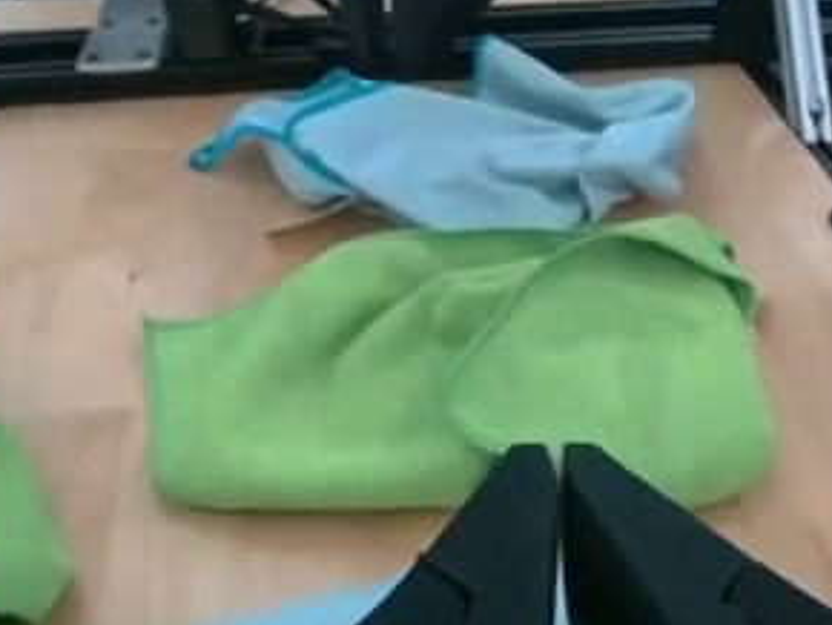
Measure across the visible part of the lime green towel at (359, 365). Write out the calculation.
Physical size ≈ 25.4 cm
Opposite edges: (147, 369), (752, 358)
Size in the image = √((752 - 147)² + (369 - 358)²) = 605 px
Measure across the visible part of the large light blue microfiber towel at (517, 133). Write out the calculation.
Physical size ≈ 26.2 cm
Opposite edges: (219, 133), (689, 133)
Size in the image = 689 - 219 = 470 px
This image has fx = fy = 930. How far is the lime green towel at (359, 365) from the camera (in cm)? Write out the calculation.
Depth = focal length × physical size / size in the image = 930 × 25.4 / 605 = 39.0 cm
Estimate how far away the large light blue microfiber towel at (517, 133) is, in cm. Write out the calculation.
Depth = focal length × physical size / size in the image = 930 × 26.2 / 470 = 51.8 cm
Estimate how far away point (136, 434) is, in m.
0.384
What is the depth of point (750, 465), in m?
0.345
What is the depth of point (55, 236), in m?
0.491
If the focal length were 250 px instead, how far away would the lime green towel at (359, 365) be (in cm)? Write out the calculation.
Depth = focal length × physical size / size in the image = 250 × 25.4 / 605 = 10.5 cm
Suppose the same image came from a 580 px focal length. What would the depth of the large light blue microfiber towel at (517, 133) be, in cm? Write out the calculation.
Depth = focal length × physical size / size in the image = 580 × 26.2 / 470 = 32.3 cm
